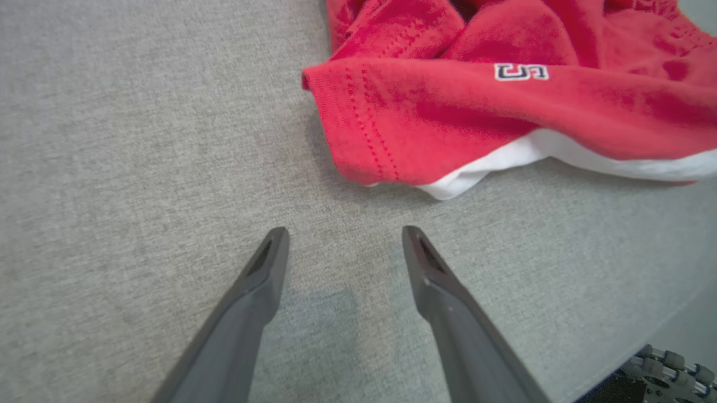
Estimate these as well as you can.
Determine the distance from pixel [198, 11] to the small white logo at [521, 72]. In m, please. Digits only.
0.144
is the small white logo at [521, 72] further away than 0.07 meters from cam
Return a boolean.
true
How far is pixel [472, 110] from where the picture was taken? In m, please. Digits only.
0.103
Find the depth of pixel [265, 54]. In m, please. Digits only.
0.131
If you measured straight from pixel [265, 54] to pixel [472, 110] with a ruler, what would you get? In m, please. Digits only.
0.094
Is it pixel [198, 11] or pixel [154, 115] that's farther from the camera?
pixel [198, 11]
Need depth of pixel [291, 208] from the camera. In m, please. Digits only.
0.114
